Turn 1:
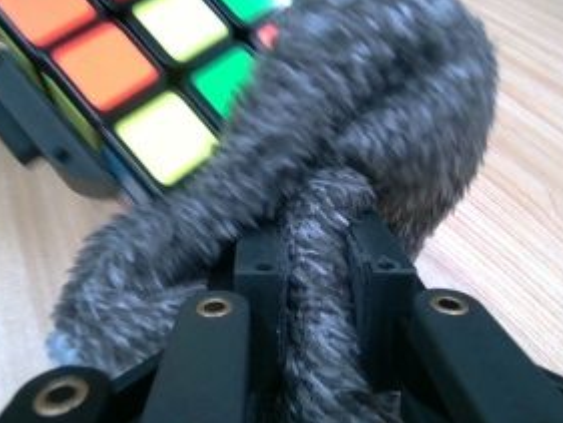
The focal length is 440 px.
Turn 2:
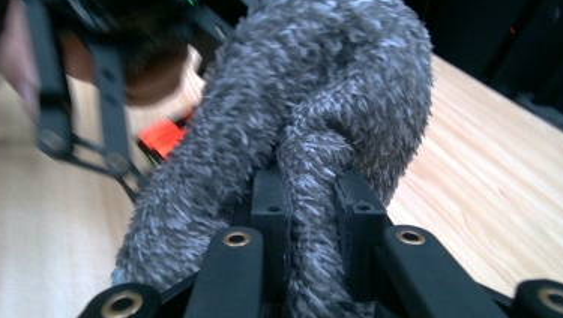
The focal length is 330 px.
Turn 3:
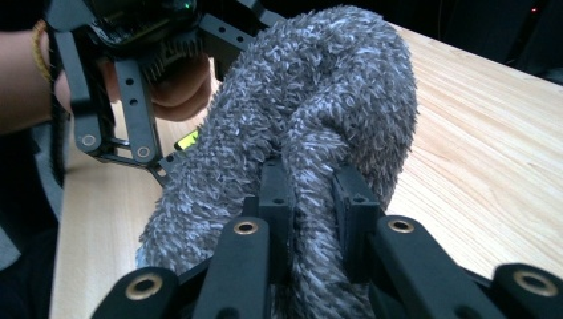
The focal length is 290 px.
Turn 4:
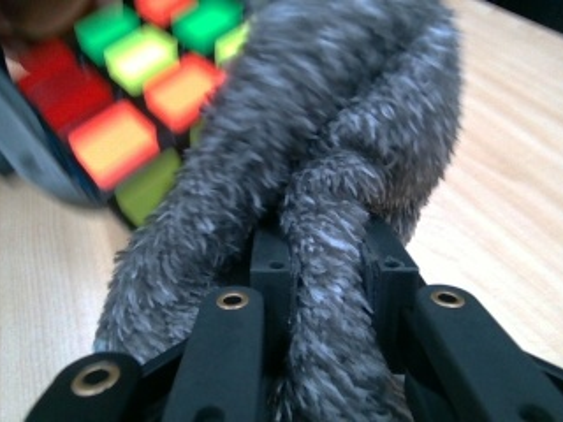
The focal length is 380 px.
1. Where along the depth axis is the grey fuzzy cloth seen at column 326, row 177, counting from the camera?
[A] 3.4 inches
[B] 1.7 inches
[A] 3.4 inches
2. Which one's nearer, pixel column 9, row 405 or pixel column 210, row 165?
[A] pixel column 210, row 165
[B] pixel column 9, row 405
[A] pixel column 210, row 165
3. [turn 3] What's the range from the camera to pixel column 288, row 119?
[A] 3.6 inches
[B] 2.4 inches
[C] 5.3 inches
[A] 3.6 inches
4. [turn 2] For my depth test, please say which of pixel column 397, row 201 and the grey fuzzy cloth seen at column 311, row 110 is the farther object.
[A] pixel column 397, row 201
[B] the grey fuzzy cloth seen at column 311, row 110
[A] pixel column 397, row 201
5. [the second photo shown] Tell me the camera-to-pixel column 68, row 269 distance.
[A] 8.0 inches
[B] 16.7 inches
[A] 8.0 inches
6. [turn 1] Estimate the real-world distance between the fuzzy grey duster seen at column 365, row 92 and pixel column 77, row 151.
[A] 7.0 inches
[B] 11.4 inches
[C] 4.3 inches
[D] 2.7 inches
[D] 2.7 inches
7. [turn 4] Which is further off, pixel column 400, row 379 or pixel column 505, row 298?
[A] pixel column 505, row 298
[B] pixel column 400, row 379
[A] pixel column 505, row 298
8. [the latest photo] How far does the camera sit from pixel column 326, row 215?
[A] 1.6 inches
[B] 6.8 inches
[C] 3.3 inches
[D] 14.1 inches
[C] 3.3 inches
